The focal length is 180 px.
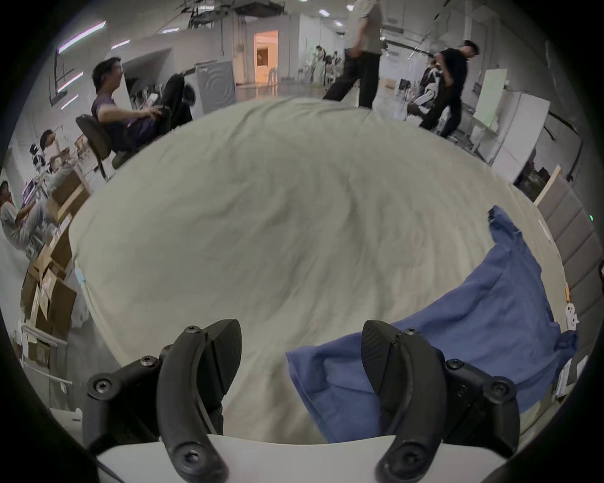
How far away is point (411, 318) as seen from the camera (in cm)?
16.0

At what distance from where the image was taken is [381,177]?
31.2cm

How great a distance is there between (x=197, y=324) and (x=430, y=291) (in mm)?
271

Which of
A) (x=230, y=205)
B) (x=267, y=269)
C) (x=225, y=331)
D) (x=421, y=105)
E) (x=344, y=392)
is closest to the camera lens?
(x=225, y=331)

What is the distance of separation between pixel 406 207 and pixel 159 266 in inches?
15.08

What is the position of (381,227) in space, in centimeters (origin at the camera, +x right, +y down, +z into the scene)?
(11.2, -2.1, 23.7)

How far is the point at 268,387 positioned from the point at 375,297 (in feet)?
0.462

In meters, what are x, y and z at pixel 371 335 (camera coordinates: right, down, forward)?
(0.042, 0.058, 0.096)

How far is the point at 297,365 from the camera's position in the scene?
136 millimetres

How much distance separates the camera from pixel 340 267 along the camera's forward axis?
0.198 m

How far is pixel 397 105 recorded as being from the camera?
132.25 inches

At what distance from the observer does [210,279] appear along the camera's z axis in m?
0.181

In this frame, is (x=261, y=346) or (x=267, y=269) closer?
(x=261, y=346)

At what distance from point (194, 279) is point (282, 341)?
0.120 metres

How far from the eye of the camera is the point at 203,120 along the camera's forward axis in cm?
52.8

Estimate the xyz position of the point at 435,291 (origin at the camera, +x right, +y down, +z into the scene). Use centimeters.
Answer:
(17.1, 6.3, 18.4)

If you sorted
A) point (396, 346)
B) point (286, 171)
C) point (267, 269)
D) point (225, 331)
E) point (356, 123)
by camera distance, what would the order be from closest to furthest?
point (396, 346) < point (225, 331) < point (267, 269) < point (286, 171) < point (356, 123)

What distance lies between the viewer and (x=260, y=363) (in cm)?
13.6

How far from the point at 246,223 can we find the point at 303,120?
0.449m

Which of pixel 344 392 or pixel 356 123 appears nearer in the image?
pixel 344 392

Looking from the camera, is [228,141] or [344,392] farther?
[228,141]

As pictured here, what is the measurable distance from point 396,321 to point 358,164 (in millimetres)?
299

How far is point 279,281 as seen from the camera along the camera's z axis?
185mm
